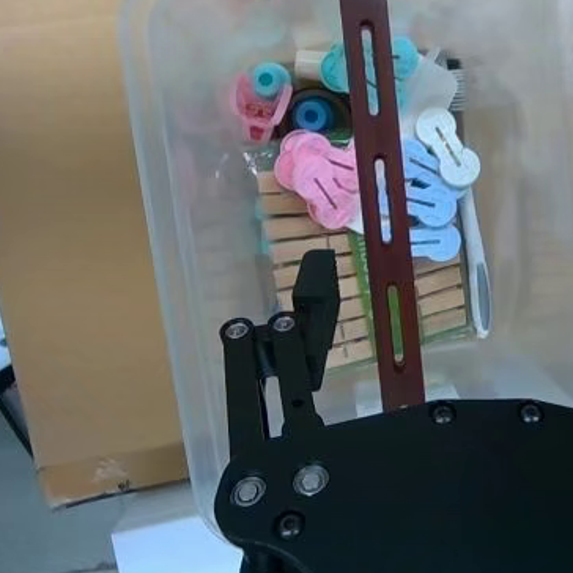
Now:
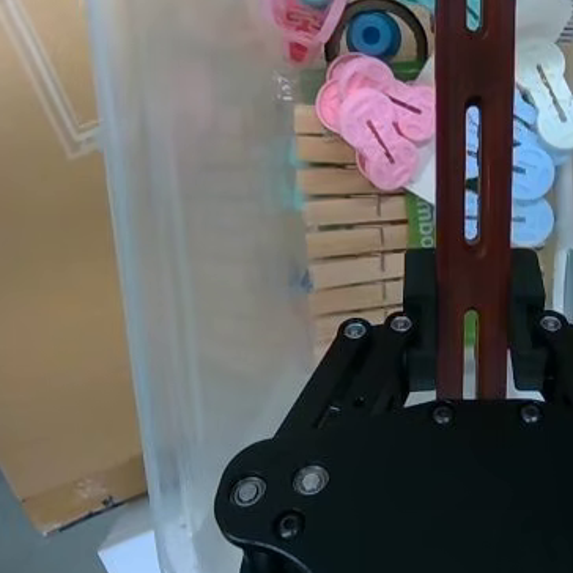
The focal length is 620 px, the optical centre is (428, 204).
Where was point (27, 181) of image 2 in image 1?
[136, 161]
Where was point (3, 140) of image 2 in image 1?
[125, 119]
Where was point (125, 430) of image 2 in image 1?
[159, 418]
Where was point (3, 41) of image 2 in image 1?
hidden
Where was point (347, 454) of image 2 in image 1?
on the gripper
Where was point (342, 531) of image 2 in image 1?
on the gripper
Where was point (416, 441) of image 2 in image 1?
on the gripper
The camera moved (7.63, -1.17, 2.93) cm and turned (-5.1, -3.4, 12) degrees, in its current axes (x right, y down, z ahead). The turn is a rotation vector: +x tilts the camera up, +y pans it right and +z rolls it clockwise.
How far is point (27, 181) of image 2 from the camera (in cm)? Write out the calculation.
Same point in image 1: (136, 161)
Lens distortion: small
Without the rotation = (136, 161) rotated by (5.1, 3.4, -12) degrees = (170, 164)
Shift in x = 170 - 27 = 143 px
Pixels from centre = 170 - 428 = -258 px
Depth = (focal length × move right - pixels from centre × move ahead) / shift = (620 × 7.63 - (-258) × 2.93) / 143 = (4730.6 - (-755.94)) / 143 = 5486.54 / 143 = 38.4 cm
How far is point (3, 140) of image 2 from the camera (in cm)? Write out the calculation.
Same point in image 1: (125, 119)
Lens distortion: small
Without the rotation = (125, 119) rotated by (5.1, 3.4, -12) degrees = (150, 126)
Shift in x = 150 - 3 = 147 px
Pixels from centre = 150 - 428 = -278 px
Depth = (focal length × move right - pixels from centre × move ahead) / shift = (620 × 7.63 - (-278) × 2.93) / 147 = (4730.6 - (-814.54)) / 147 = 5545.14 / 147 = 37.7 cm
